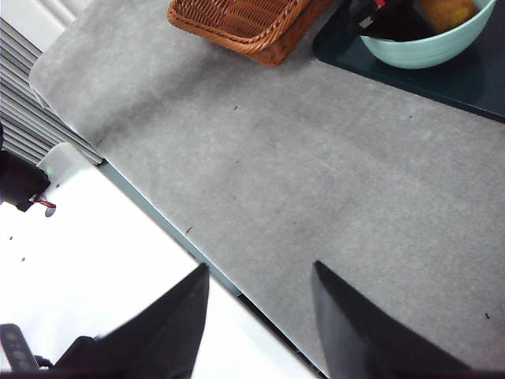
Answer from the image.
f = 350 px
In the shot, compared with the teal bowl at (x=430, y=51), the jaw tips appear lower.
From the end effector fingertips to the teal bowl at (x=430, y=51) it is 260 millimetres.
